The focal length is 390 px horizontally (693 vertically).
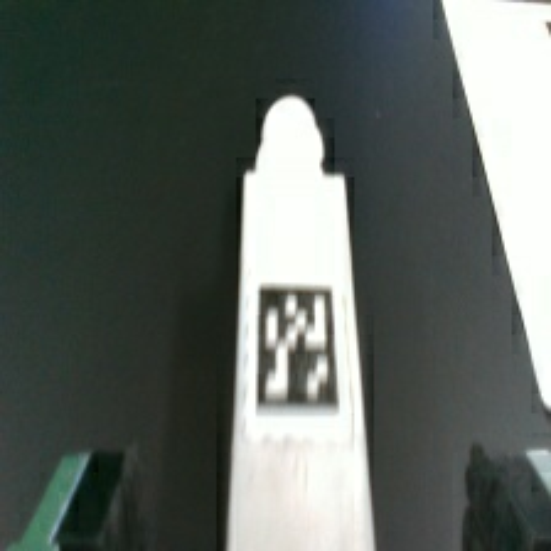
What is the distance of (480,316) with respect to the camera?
0.138 metres

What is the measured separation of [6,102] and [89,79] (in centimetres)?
3.4

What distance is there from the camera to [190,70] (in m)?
0.176

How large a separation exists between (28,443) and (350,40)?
0.523 feet

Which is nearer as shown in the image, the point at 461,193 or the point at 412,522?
the point at 412,522

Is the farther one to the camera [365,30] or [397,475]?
[365,30]

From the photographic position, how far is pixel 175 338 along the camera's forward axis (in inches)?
5.12

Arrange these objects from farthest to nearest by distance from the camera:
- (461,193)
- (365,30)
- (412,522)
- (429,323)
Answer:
1. (365,30)
2. (461,193)
3. (429,323)
4. (412,522)

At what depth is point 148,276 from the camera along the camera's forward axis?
0.138 m

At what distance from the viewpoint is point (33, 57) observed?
17.5 cm

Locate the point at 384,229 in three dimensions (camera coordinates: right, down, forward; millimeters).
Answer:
(41, -9, 149)

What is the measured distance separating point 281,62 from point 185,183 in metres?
0.058

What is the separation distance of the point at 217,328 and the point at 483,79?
140 millimetres

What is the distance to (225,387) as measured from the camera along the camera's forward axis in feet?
0.409

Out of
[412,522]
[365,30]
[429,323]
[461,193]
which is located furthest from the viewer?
[365,30]

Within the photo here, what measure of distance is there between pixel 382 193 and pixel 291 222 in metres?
0.057

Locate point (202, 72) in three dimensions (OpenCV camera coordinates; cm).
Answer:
(-3.5, -5.1, 17.6)

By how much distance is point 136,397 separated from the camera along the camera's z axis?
12.3 centimetres

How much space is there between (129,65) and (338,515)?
0.147 m

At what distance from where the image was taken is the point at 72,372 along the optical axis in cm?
12.5

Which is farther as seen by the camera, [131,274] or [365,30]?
[365,30]

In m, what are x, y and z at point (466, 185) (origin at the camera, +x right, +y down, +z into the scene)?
(0.076, -0.020, 0.159)

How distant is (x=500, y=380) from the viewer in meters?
0.130
